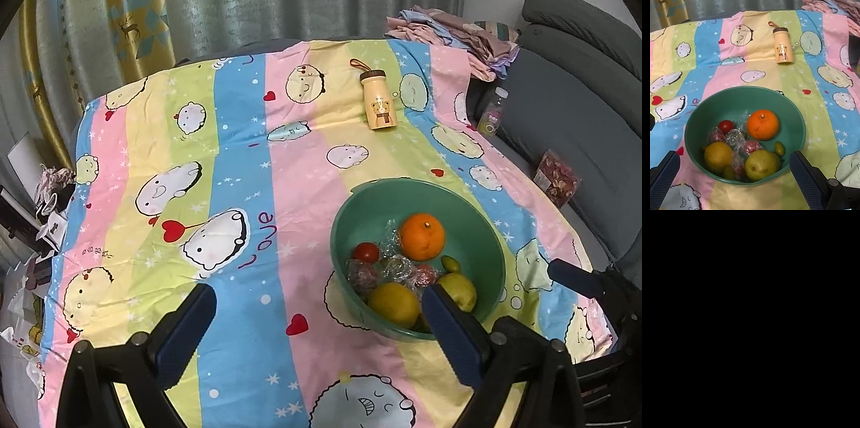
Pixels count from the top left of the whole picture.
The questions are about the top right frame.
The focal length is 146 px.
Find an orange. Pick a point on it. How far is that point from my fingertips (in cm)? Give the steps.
Where the fingertips would meet: at (736, 151), depth ≈ 12.9 cm
Orange: at (762, 124), depth ≈ 27.5 cm
Ahead = object depth − fingertip depth = 27.5 − 12.9 = 14.6 cm
Right of the fingertips ≈ 5.0 cm
Down from the fingertips ≈ -1.1 cm
Straight-line distance = √(ahead² + right² + down²) = √(14.6² + 5.0² + (-1.1)²) = 15.5 cm
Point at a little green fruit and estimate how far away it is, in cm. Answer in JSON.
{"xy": [778, 147], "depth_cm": 27.3}
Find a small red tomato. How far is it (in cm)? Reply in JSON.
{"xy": [726, 126], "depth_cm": 31.3}
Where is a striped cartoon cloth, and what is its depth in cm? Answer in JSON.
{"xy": [826, 96], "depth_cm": 37.6}
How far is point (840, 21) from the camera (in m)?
0.408
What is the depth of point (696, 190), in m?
0.229
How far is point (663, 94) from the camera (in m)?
0.494
